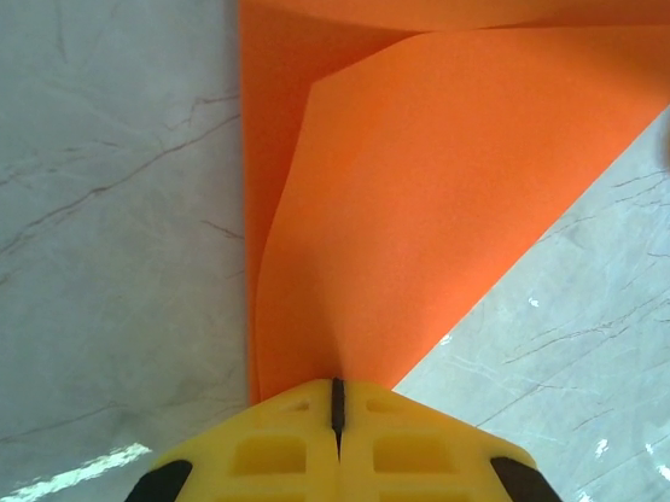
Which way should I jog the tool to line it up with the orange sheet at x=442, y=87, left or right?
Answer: To grasp the orange sheet at x=442, y=87, the jaws have to slide right.
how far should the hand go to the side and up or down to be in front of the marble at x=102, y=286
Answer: Lining up the fingers on the marble at x=102, y=286 means moving them 3.3cm to the left and 3.6cm up.
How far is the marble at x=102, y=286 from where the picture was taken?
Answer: The marble at x=102, y=286 is at a depth of 6.5cm.
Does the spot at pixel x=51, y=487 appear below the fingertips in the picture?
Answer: Yes.
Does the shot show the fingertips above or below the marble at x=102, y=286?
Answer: In the shot, the fingertips are below the marble at x=102, y=286.
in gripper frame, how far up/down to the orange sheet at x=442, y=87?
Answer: The TCP, moving up or down in the end effector's frame to center on the orange sheet at x=442, y=87, needs to go 5.9cm up.
